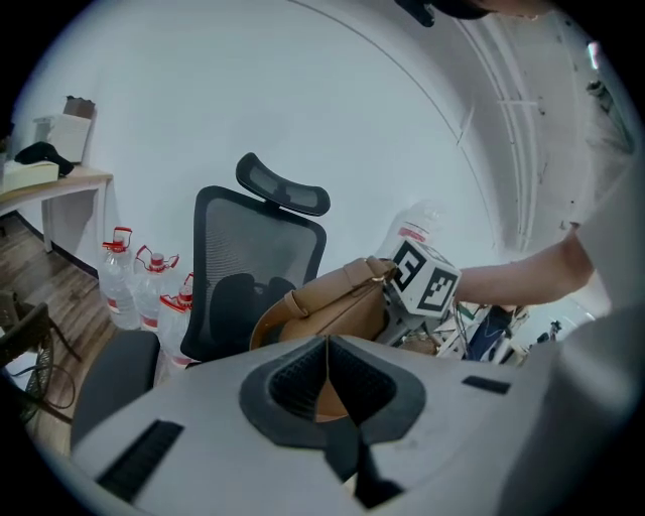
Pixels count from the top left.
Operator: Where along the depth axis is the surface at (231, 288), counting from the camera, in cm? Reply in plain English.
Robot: Relative to the camera, the surface at (231, 288) sits at a depth of 43.7 centimetres.
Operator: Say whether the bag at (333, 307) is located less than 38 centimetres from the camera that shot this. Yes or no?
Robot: Yes
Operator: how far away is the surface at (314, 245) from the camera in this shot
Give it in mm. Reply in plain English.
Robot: In camera coordinates, the surface at (314, 245) has a depth of 700 millimetres.
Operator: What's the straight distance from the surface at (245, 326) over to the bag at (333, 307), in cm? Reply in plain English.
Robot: The segment joining the surface at (245, 326) and the bag at (333, 307) has a length of 43.0 centimetres.
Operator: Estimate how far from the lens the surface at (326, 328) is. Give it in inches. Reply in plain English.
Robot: The camera sees the surface at (326, 328) at a depth of 6.6 inches.
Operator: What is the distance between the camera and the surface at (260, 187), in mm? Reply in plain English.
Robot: Measured from the camera, the surface at (260, 187) is 455 millimetres away.
